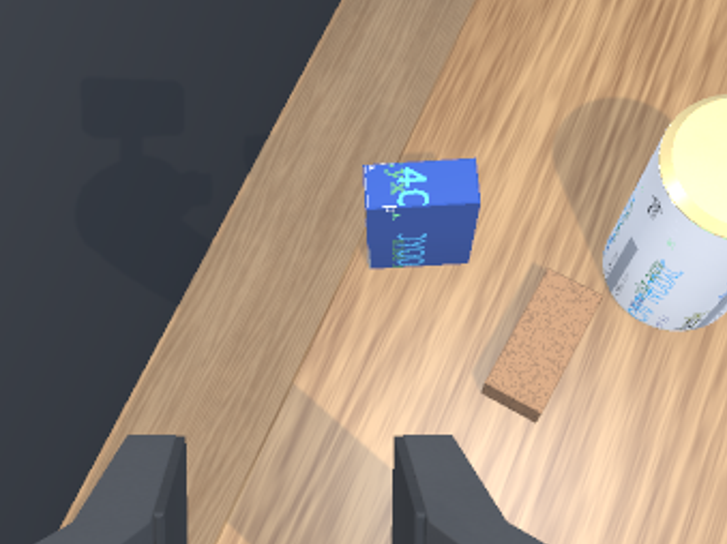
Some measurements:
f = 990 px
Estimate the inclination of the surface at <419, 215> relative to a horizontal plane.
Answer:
about 88 degrees
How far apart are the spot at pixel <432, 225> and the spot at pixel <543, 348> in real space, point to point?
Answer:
about 7.9 cm
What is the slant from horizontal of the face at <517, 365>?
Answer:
about 0 degrees
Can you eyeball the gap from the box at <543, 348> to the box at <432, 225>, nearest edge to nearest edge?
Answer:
about 3.7 cm
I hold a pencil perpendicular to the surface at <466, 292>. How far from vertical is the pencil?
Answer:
about 0 degrees
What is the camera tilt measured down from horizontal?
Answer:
about 69 degrees
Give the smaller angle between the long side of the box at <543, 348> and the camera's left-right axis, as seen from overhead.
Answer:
about 60 degrees
